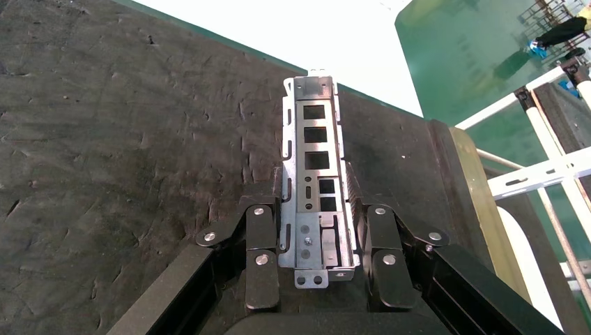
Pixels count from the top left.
In three-dimensional space, how far apart are the spot at column 96, row 26 and the black container seen at column 125, row 161? Roughly is fine.
Answer:
approx 0.08 m
What's the z-distance of the black container seen at column 125, row 161 from the camera? Roughly is fine.
Answer:
Somewhere near 0.14 m.
From the camera, how far is the spot at column 96, row 26? Roughly is fine.
Answer:
Maybe 0.16 m.
Would the spot at column 464, row 244 be more than 0.6 m from the camera in this shot? Yes or no?
Answer:
No
What's the z-distance of the spot at column 546, row 95 from the camera? Roughly is fine.
Answer:
Estimated at 0.82 m.
How much farther off is the spot at column 256, row 112 than the spot at column 74, row 61? Roughly is fine.
Answer:
The spot at column 256, row 112 is farther by 0.05 m.
Of the spot at column 545, row 139 and the spot at column 250, row 252, which has the smaller depth?
Answer:
The spot at column 250, row 252 is closest.
